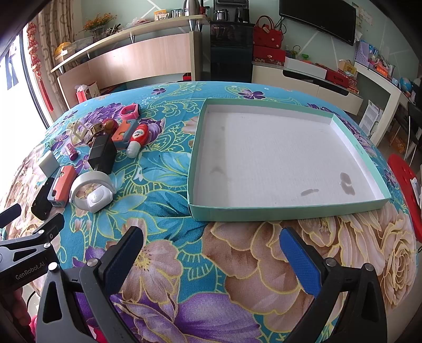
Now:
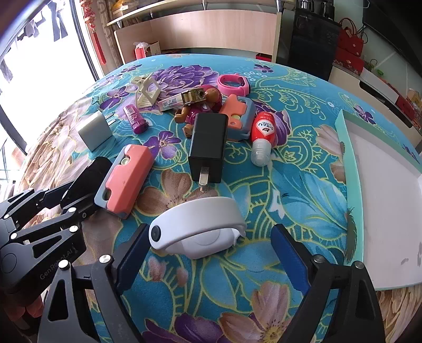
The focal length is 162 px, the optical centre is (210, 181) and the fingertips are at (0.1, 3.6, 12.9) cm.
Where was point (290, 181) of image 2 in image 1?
[151, 160]
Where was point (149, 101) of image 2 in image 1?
[79, 139]
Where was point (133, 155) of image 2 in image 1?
[66, 170]
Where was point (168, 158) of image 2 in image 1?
[86, 169]
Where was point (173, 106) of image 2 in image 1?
[90, 138]
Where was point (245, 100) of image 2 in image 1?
[131, 121]
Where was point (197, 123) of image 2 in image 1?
[93, 143]
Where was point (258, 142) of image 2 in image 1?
[130, 143]
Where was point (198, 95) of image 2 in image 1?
[99, 127]
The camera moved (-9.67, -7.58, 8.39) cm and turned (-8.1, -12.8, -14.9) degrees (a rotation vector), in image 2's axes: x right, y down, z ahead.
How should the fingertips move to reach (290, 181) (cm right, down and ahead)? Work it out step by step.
Match in image 1: (151, 160)
Lens distortion: too large to triangulate
Estimated depth ≈ 14.1 cm
Right of the camera ≈ 7.6 cm
Down from the camera ≈ 0.0 cm
Offset = (right, down, depth) − fingertips = (7.6, 0.0, 14.1) − (0.1, 3.6, 12.9) = (7.5, -3.6, 1.2) cm
Is that point where the fingertips would close? no
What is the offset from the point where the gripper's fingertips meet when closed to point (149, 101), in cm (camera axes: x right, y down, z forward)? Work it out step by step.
Match in image 1: (79, 139)
Lens distortion: too large to triangulate
Estimated depth ≈ 21.2 cm
Right of the camera ≈ -9.1 cm
Down from the camera ≈ -12.1 cm
Offset = (right, down, depth) − fingertips = (-9.1, -12.1, 21.2) − (0.1, 3.6, 12.9) = (-9.2, -15.7, 8.3) cm
Is that point where the fingertips would close? no
